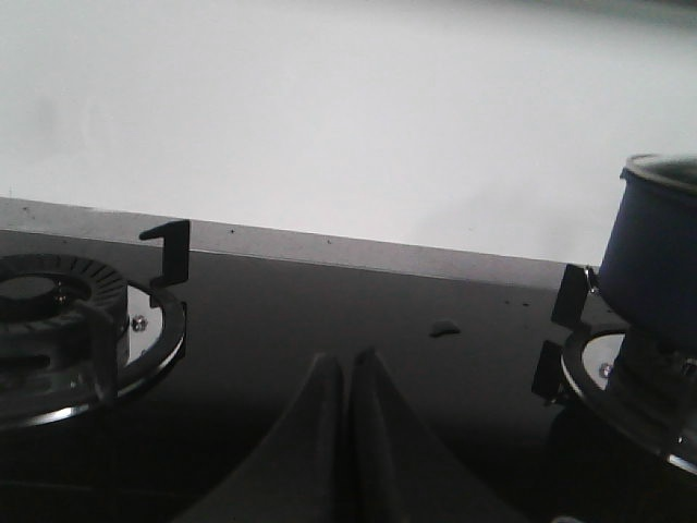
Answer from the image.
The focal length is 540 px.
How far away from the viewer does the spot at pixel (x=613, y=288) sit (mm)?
approximately 336 mm

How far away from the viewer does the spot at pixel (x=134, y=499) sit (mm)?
approximately 232 mm

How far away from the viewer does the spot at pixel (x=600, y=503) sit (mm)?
approximately 265 mm

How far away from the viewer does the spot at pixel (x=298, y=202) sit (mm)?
approximately 567 mm

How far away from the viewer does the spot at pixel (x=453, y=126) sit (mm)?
approximately 545 mm

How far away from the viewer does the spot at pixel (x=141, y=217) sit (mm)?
approximately 557 mm

